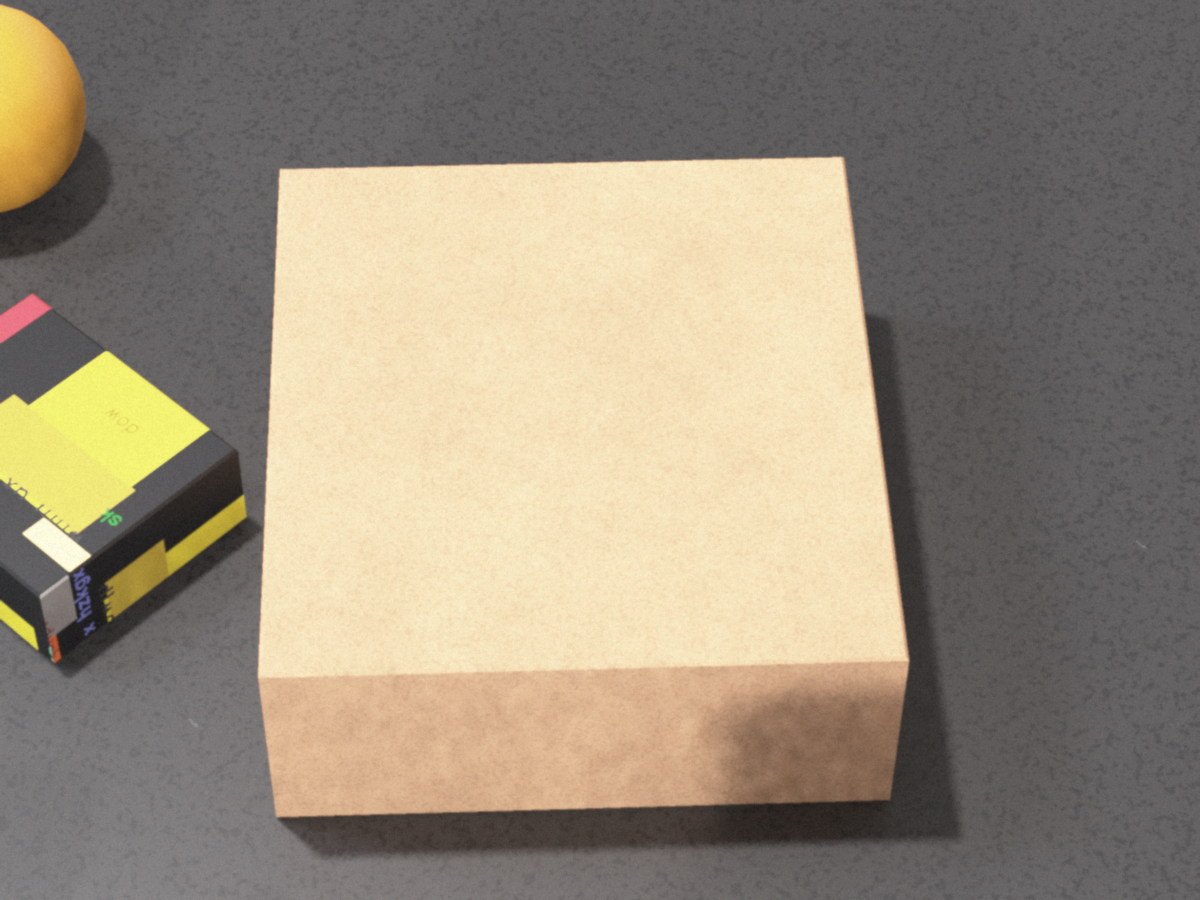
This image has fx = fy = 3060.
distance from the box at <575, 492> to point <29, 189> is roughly 0.22 meters
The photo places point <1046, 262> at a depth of 0.90 meters.
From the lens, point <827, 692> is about 0.74 meters away.
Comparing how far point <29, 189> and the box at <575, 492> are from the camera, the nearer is the box at <575, 492>.
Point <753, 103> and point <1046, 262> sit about 0.11 meters from each other.
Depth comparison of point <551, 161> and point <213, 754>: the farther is point <551, 161>.
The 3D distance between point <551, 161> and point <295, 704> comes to 0.25 meters.
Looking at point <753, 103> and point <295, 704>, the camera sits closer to point <295, 704>.
